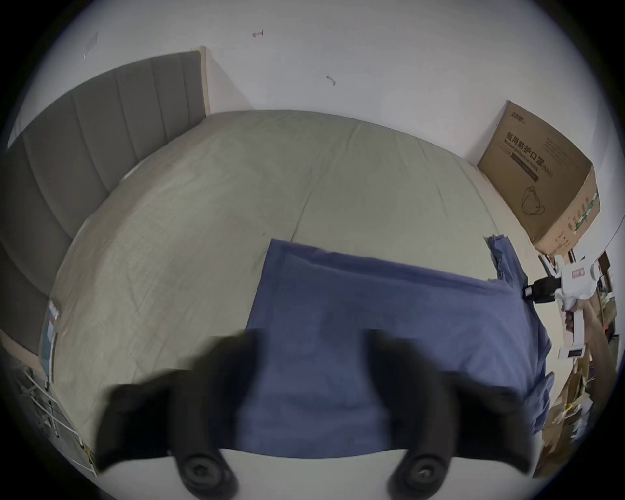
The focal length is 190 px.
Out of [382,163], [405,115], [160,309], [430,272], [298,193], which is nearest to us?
[160,309]

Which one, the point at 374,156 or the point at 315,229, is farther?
the point at 374,156

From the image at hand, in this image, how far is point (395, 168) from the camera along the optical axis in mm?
409

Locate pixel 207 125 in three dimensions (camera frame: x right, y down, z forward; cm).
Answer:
(-40.5, -48.4, 53.1)

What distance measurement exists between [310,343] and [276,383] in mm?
51

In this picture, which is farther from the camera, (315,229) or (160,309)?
(315,229)

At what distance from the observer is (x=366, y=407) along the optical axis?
120 mm

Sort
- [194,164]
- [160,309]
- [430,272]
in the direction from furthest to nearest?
[194,164], [430,272], [160,309]

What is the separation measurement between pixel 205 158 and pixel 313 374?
18.47 inches

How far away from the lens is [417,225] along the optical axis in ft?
0.949

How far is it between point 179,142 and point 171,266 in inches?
20.13

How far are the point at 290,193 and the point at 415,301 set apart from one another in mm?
247

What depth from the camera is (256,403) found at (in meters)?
0.121

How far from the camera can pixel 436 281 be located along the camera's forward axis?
0.225 metres

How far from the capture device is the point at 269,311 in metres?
0.182

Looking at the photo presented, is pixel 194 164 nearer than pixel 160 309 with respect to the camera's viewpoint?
No

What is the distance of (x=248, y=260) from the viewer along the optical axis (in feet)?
0.705

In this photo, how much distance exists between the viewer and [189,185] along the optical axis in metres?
0.291

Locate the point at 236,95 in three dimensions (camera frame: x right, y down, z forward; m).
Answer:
(-0.359, -0.728, 0.615)

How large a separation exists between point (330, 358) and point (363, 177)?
0.334 m

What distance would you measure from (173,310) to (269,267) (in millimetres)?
127

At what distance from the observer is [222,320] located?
169 millimetres

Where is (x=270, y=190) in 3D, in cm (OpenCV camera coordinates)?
(-7.2, -10.3, 29.7)
